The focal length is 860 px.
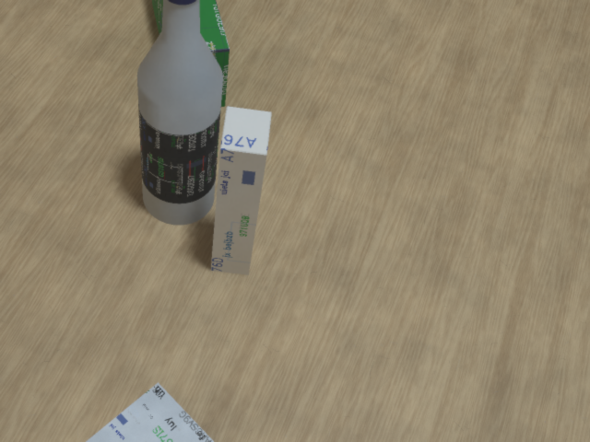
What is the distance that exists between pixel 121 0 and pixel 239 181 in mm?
440

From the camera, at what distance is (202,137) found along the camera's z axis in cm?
78.9

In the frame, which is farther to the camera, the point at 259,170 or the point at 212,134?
the point at 212,134

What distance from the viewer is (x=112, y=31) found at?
3.408ft

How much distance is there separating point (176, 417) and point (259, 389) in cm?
8.3

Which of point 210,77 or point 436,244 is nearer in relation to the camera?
point 210,77

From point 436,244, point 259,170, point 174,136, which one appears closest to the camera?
point 259,170

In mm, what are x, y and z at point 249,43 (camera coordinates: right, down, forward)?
(-56, -218, 1055)

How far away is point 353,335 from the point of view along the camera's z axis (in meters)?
0.853

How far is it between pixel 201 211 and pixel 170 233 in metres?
0.040

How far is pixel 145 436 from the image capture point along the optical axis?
76.1 centimetres

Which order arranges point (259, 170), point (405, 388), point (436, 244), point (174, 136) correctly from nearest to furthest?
point (259, 170)
point (174, 136)
point (405, 388)
point (436, 244)

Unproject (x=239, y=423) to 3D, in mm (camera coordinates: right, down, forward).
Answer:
(-51, 186, 789)

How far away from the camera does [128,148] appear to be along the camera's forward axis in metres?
0.946

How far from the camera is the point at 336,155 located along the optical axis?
97.6 centimetres

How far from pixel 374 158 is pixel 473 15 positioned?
291 millimetres

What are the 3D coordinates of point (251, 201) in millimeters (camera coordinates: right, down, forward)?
(-39, -18, 766)

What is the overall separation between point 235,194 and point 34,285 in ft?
0.770

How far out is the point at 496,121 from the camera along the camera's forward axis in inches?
40.71

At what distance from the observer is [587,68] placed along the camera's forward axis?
3.620 ft

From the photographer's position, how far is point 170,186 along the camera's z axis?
33.13 inches

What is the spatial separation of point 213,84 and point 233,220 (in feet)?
0.418

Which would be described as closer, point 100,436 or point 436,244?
point 100,436
